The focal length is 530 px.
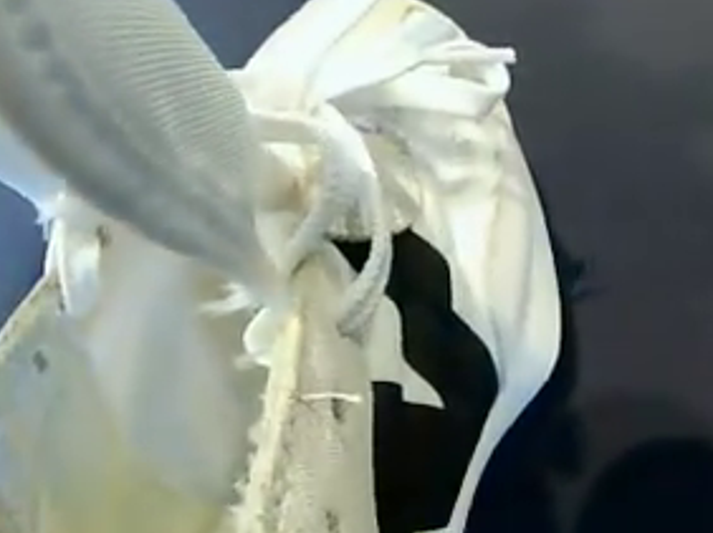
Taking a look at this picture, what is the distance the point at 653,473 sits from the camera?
15.2 centimetres

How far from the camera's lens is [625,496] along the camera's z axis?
0.153 m

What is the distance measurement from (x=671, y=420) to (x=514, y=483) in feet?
0.201

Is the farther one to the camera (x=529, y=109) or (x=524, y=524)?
(x=529, y=109)

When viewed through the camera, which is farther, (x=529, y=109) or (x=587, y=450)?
(x=529, y=109)

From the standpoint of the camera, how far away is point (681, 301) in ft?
0.554

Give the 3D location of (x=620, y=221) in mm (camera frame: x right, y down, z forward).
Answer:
(102, -21, 191)

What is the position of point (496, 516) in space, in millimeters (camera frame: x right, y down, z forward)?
(50, 88, 170)

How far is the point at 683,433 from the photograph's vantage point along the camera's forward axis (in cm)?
15.2

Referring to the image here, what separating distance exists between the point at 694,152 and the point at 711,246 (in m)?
0.043

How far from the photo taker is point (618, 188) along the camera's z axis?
0.196 meters

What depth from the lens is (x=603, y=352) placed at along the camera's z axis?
6.92 inches

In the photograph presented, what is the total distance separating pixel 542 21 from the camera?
245 millimetres

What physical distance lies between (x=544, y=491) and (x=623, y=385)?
1.86 inches

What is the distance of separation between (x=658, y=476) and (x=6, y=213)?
57.4 cm

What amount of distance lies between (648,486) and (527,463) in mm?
45

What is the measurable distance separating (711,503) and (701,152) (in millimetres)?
138

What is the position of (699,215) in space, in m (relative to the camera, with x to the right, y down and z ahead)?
(0.131, -0.025, 0.176)

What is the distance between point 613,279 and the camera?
18.4 cm

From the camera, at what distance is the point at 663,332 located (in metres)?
0.168
